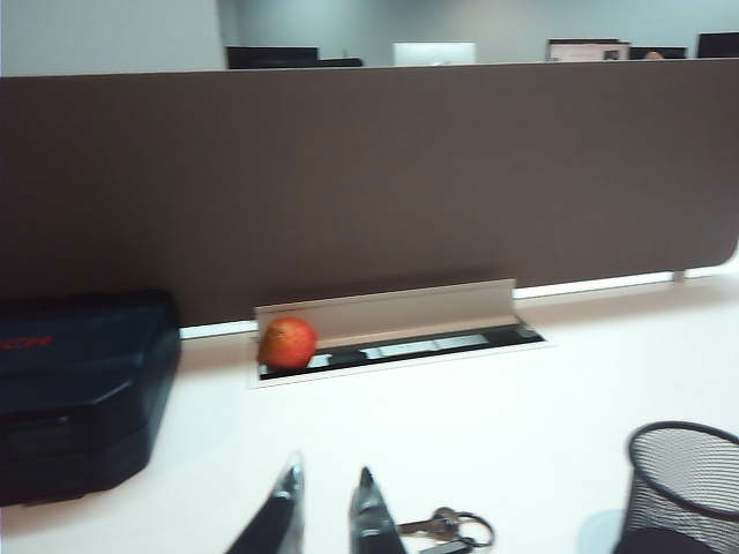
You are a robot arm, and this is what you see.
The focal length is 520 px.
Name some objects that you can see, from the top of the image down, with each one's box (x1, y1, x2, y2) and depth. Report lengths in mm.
brown desk divider: [0, 60, 739, 325], 664 mm
black tool case: [0, 291, 180, 506], 463 mm
red apple: [257, 316, 316, 369], 639 mm
black mesh pen holder: [614, 421, 739, 554], 304 mm
metal key: [396, 507, 460, 541], 406 mm

